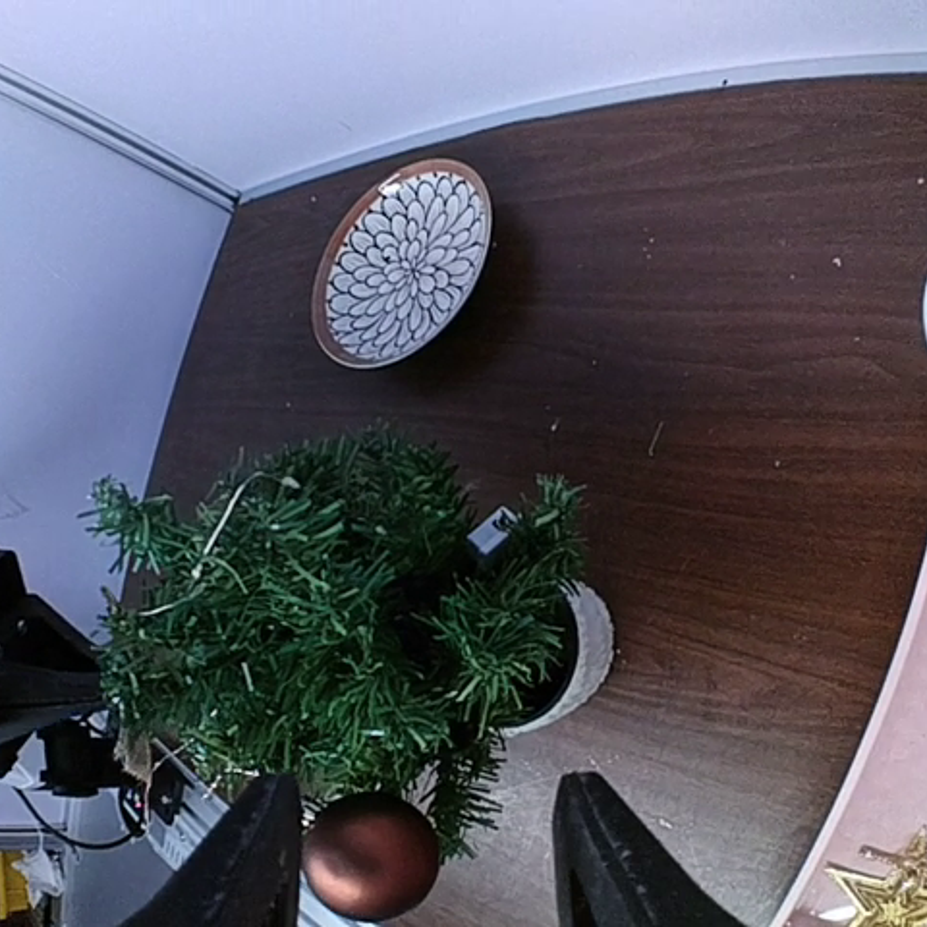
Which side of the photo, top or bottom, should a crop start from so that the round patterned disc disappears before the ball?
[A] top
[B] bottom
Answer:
A
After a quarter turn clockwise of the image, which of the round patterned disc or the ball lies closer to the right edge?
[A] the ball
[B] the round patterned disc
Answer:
B
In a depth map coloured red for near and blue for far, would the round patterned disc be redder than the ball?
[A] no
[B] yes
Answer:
A
